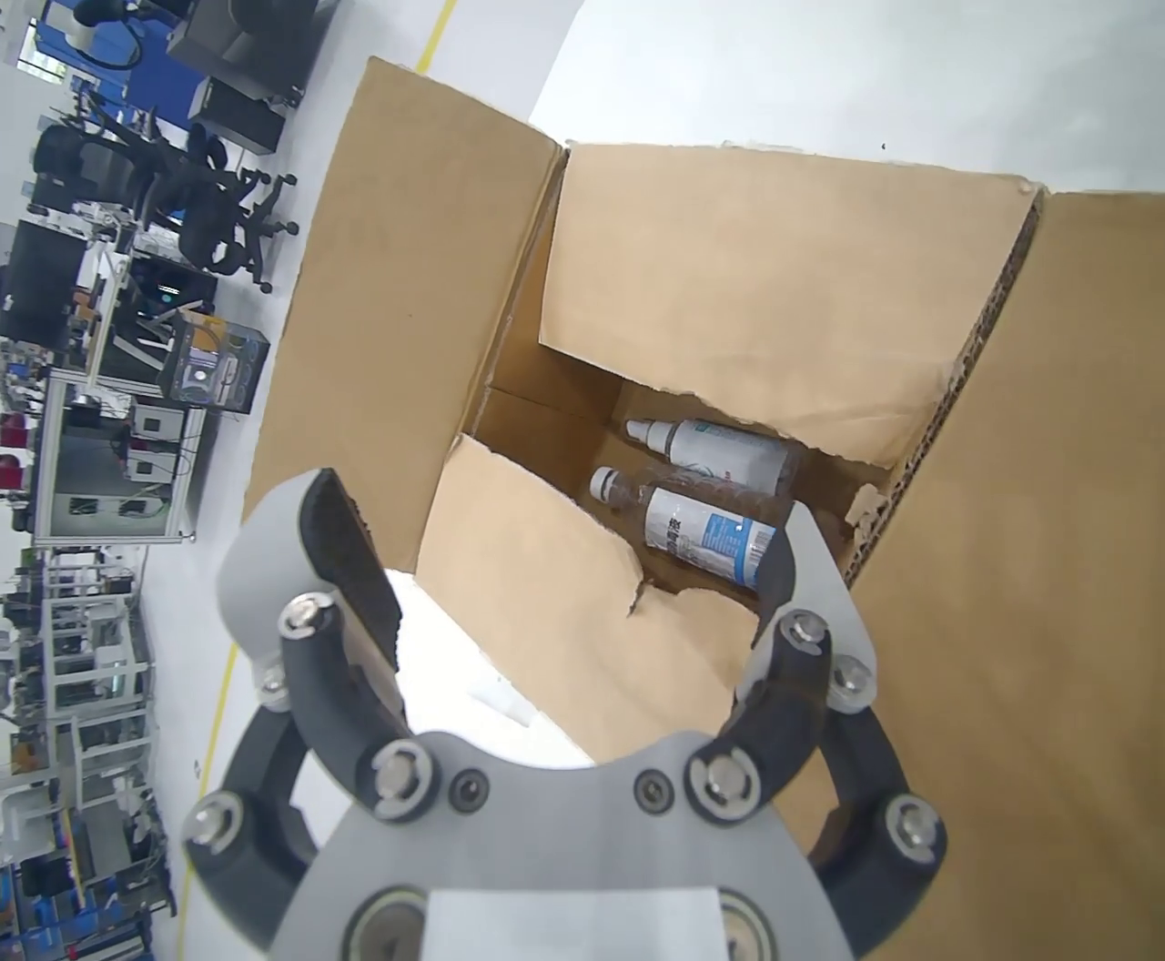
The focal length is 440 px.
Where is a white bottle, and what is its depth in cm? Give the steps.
Position in the image: (730, 457)
Edges: (699, 472), (713, 423)
Size in the image = √((713 − 699)² + (472 − 423)²) = 51 px
Real size ≈ 3.8 cm
Distance = focal length × real size / size in the image = 440 × 3.8 / 51 = 32.8 cm
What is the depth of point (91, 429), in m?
2.70
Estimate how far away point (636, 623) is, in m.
0.21
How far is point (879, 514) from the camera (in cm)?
16.5
